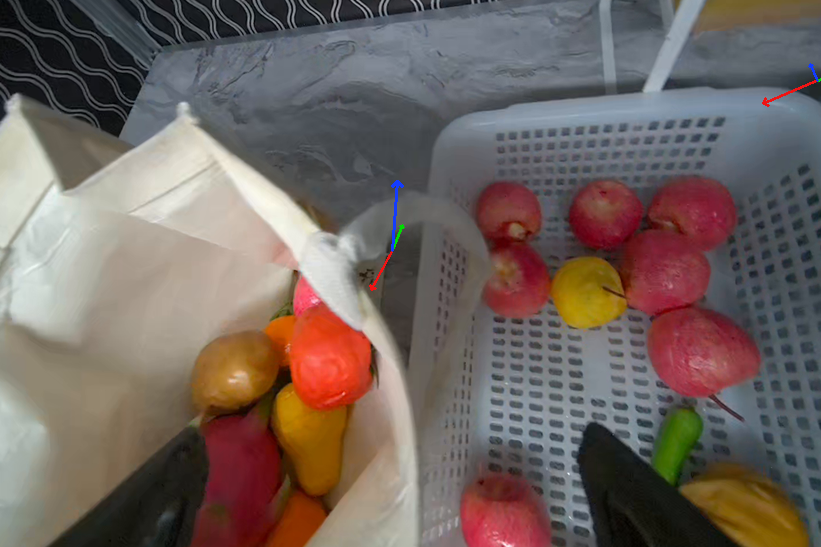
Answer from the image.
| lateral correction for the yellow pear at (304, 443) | left |
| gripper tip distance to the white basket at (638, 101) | 0.305 metres |
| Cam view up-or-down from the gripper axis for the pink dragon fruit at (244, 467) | down |
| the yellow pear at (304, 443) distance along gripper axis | 0.141 metres |
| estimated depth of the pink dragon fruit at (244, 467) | 0.277 metres |
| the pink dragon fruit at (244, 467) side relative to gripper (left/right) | left |
